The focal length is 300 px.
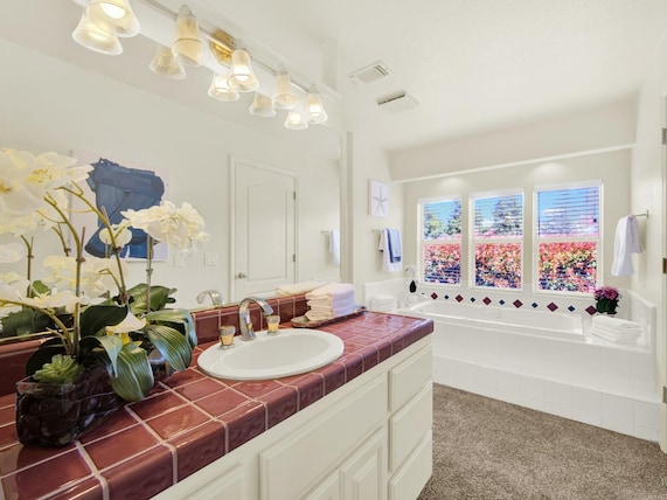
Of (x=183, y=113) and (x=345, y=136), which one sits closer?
(x=183, y=113)

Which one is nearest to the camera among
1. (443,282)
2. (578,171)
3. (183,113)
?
(183,113)

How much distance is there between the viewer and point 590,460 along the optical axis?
5.95 feet

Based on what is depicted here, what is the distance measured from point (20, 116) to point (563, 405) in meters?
3.32

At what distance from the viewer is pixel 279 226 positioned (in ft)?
5.19

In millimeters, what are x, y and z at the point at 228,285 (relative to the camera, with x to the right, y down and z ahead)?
(-483, 163, 1380)

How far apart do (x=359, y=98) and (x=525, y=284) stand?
271cm

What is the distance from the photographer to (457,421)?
221cm

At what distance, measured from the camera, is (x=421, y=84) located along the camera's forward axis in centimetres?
228

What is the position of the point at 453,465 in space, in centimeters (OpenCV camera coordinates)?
(70, 125, 178)

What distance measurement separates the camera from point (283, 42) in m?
1.76

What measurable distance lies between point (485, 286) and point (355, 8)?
10.4ft

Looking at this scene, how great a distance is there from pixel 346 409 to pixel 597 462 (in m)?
1.85

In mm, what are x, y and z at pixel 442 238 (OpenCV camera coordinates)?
(1395, -143, 3941)

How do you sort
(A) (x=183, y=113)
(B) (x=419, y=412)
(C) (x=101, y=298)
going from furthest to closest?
(B) (x=419, y=412)
(A) (x=183, y=113)
(C) (x=101, y=298)

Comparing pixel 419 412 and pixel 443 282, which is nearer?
pixel 419 412

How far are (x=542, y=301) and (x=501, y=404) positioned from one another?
4.75 ft

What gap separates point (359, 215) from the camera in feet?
8.80

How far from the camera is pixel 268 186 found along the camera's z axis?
1.52 metres

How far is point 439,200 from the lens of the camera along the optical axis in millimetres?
3931

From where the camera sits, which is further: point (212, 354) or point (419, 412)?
point (419, 412)

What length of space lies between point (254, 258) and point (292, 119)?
0.87 m

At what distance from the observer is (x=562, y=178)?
322cm
